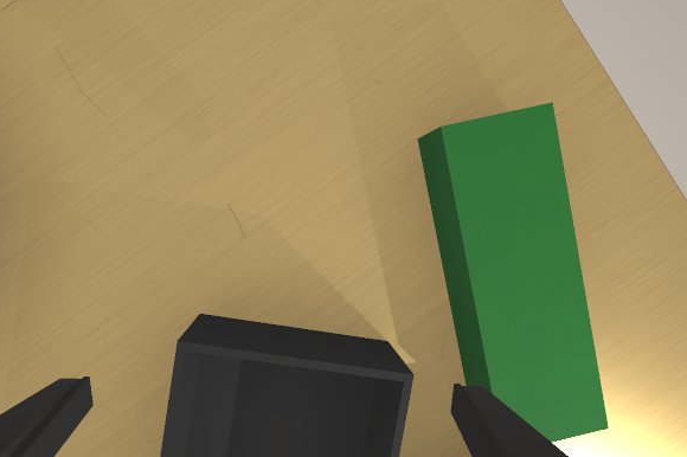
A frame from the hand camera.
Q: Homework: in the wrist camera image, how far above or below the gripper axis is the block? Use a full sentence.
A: In the wrist view, the vertical jog that puts the tool tip in line with the block is 2.6 cm up.
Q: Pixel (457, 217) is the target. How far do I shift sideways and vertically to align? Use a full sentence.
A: Depth aside, aligning with pixel (457, 217) needs a move of 6.4 cm to the right and 4.4 cm up.
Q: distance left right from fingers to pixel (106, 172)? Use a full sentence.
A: Laterally, pixel (106, 172) lies away from the gripper tips by 7.1 cm to the left.
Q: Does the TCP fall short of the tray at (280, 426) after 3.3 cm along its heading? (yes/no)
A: yes
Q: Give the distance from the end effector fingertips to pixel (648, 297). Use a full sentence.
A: The gap from the gripper tips to pixel (648, 297) is around 17.1 cm.
